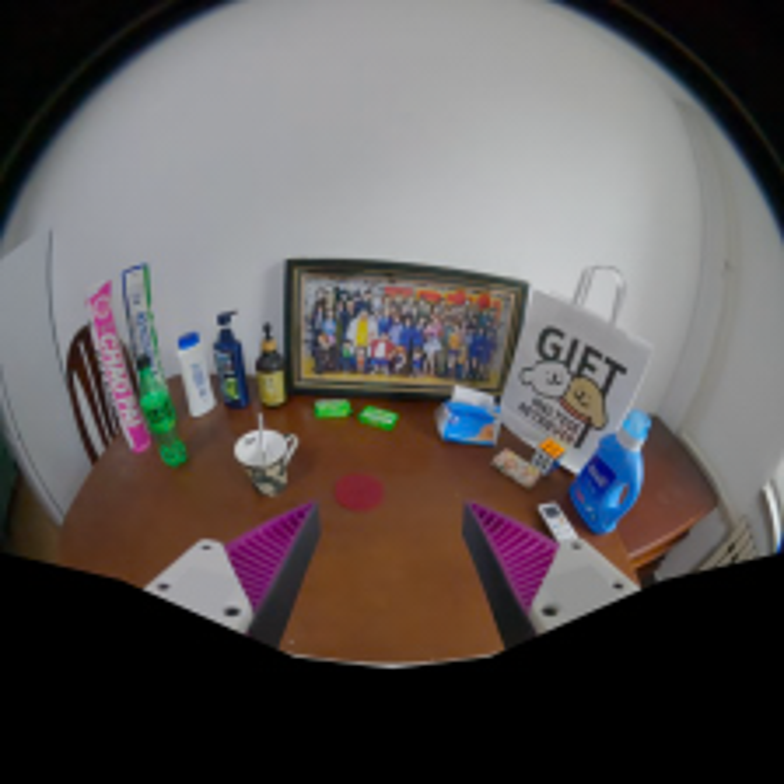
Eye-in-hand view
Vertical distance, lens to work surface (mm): 449
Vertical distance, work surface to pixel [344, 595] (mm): 0
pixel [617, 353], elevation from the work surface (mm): 303
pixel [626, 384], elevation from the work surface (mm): 256
